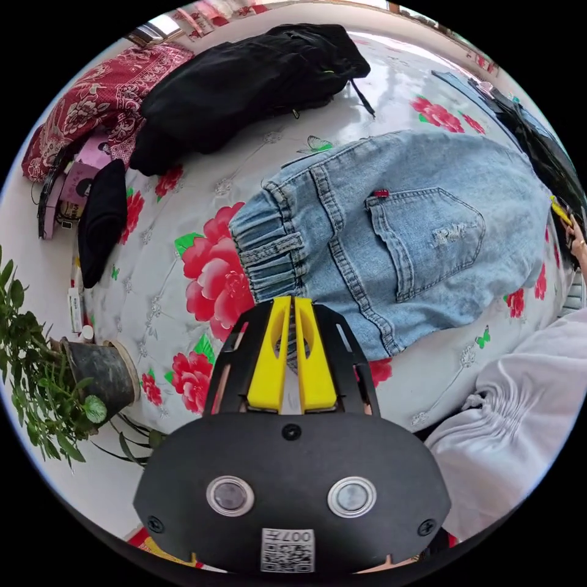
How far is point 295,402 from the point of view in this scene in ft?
0.567

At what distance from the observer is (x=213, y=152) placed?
0.180 m

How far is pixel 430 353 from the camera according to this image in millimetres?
149
